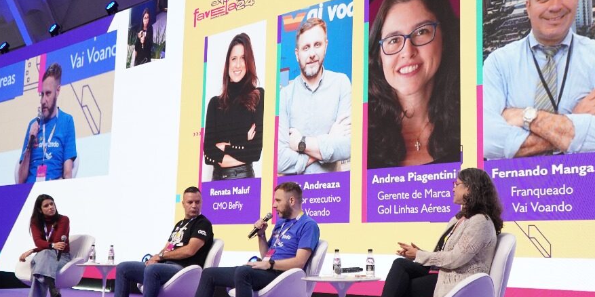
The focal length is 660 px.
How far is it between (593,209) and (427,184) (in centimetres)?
133

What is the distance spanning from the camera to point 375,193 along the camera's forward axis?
226 inches

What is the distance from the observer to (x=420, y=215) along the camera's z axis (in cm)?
539

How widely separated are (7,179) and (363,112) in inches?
257

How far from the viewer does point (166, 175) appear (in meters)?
7.63

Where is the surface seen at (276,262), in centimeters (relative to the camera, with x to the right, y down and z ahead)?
(-12, 67, 386)

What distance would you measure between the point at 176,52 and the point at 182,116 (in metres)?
0.81

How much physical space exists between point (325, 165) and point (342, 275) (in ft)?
8.64

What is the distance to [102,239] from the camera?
8278 mm

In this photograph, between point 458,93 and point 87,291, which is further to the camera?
point 87,291

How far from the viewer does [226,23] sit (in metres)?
7.35

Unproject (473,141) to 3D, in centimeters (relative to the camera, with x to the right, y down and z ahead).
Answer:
(140, -6, 518)

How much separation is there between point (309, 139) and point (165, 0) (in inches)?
120

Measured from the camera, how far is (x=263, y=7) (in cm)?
700

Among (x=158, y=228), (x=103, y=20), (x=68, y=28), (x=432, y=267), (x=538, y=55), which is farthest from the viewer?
(x=68, y=28)

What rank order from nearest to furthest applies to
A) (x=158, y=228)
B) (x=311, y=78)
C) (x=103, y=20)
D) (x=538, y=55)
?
(x=538, y=55)
(x=311, y=78)
(x=158, y=228)
(x=103, y=20)

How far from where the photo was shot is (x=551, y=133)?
475 centimetres

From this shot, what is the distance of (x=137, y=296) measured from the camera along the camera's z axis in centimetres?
792

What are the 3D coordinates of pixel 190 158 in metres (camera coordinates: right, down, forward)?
(-1.20, 0.11, 7.40)

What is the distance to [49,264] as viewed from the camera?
18.2 ft

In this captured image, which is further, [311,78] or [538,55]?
[311,78]

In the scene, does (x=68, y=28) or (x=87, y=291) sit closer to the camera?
(x=87, y=291)

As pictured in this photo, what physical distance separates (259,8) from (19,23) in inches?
247
